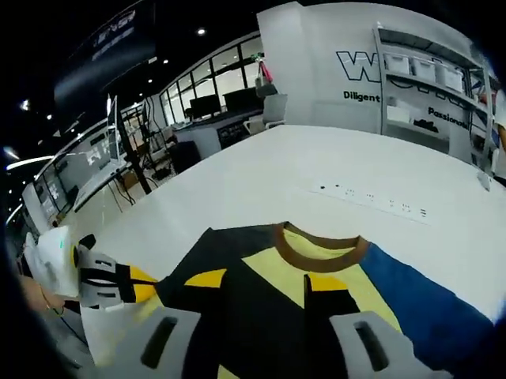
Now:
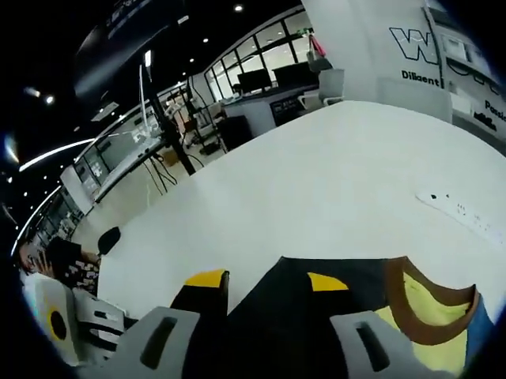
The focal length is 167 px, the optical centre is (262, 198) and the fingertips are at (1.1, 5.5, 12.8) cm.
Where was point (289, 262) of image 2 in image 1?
[215, 232]
